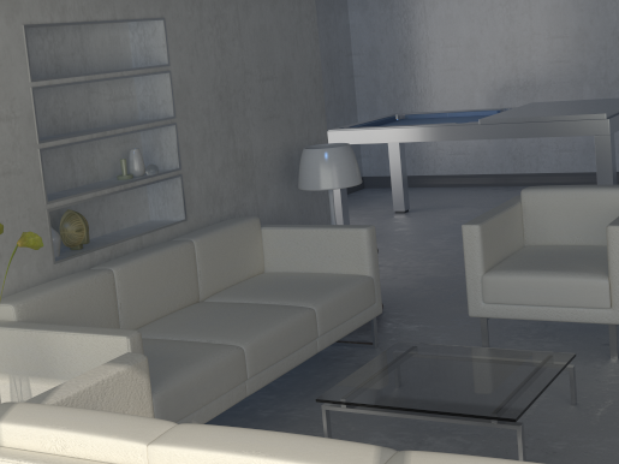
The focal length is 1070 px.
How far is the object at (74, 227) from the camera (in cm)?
467.2
